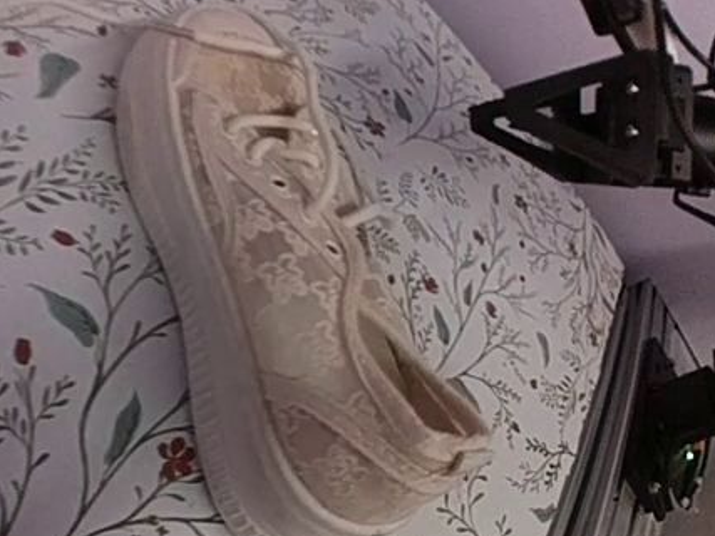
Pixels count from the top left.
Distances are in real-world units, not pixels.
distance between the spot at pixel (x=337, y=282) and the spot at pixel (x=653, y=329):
511 millimeters
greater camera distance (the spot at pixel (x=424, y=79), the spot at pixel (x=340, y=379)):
the spot at pixel (x=424, y=79)
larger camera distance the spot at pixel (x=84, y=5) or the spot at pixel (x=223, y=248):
the spot at pixel (x=84, y=5)
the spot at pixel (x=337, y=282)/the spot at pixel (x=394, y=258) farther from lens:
the spot at pixel (x=394, y=258)
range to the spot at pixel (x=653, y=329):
569 millimeters
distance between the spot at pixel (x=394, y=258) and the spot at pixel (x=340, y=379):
164 millimeters
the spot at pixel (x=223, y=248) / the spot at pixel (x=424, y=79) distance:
332 millimeters
